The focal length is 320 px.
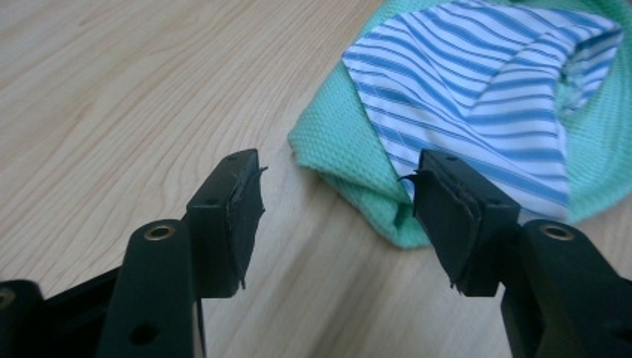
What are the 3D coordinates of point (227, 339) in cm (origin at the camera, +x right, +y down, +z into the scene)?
(-3.2, 5.7, 11.6)

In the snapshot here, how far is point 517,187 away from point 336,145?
0.066 meters

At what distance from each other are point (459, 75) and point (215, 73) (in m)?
0.128

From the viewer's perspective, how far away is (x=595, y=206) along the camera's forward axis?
12.6cm

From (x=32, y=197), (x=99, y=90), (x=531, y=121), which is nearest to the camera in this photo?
(x=531, y=121)

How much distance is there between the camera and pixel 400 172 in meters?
0.112

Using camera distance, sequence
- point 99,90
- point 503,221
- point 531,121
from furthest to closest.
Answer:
point 99,90, point 531,121, point 503,221

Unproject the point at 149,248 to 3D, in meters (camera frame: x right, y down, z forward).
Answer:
(-0.034, 0.014, 0.066)

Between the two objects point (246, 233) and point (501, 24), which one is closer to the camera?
point (246, 233)

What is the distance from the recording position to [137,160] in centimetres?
15.5

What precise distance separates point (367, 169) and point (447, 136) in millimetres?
38

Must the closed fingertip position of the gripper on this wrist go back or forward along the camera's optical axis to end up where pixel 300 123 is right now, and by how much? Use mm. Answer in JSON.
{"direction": "forward", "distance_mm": 22}

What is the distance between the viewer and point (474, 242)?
74mm

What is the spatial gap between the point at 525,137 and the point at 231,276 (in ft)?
0.395

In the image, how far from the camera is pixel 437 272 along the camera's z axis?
123 mm

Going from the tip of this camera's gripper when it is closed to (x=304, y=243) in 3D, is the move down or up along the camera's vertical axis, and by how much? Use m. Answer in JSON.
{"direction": "down", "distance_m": 0.024}

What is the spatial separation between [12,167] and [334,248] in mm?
162

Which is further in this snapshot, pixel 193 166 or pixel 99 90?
pixel 99 90

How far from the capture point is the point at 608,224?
0.420 ft

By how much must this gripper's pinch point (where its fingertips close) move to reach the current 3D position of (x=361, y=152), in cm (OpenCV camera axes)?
(0.6, -1.1, 0.5)

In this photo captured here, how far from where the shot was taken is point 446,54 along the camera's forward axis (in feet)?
0.521

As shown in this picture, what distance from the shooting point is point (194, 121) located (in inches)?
6.48

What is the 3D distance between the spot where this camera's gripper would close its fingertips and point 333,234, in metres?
0.029

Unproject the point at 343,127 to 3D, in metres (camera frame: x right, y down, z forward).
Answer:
(0.010, -0.020, 0.124)

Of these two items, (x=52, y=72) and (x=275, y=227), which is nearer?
(x=275, y=227)

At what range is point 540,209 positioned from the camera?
0.110 m

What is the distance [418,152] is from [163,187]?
11.2cm
